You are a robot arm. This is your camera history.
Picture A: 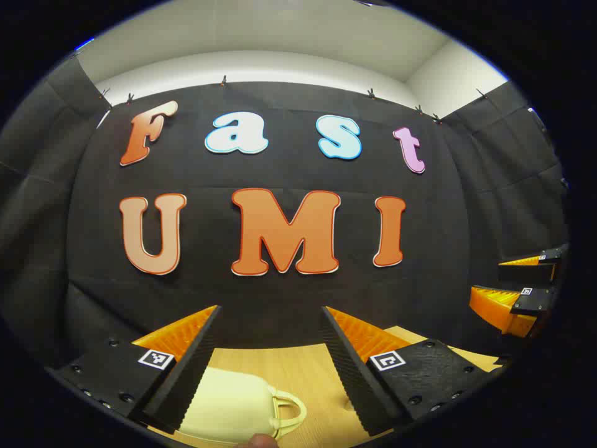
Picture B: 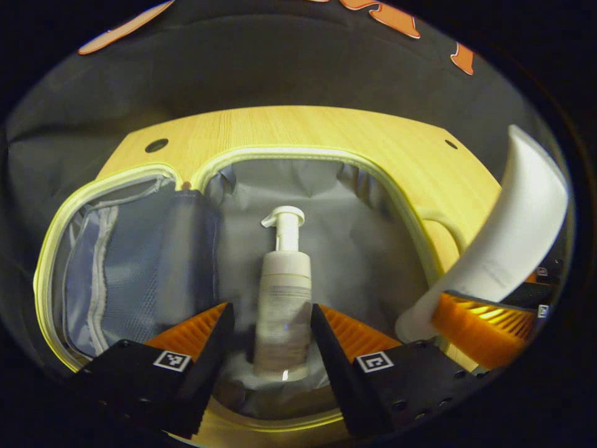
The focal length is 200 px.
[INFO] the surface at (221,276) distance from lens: 0.183 metres.
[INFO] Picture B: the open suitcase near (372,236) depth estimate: 0.223 metres.
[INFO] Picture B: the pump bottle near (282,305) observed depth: 0.139 metres.
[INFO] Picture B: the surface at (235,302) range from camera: 0.169 metres.
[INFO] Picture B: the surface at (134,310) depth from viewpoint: 0.127 metres.
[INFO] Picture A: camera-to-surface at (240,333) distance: 0.640 metres.
